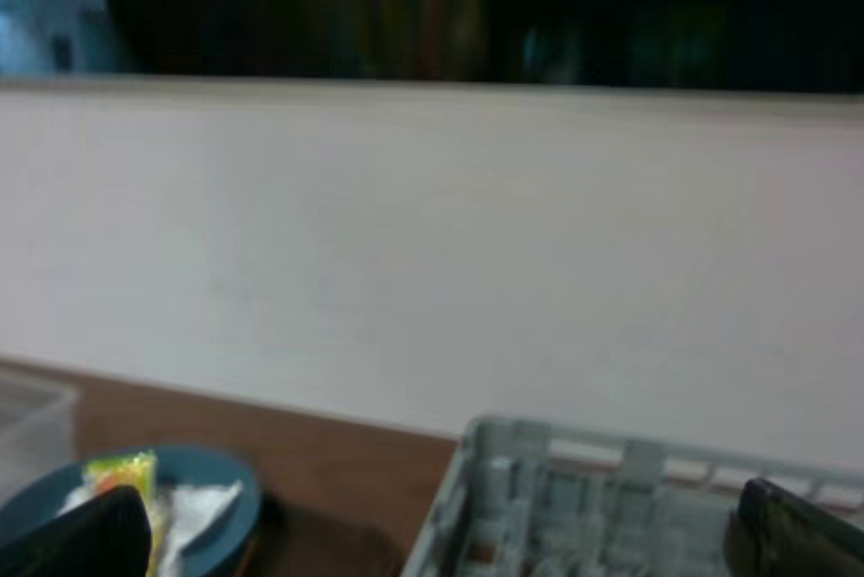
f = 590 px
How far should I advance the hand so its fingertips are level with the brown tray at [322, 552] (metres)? Around 0.300 m
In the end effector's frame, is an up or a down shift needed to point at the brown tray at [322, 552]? Down
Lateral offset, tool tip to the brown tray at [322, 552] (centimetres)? Left by 9.2 cm
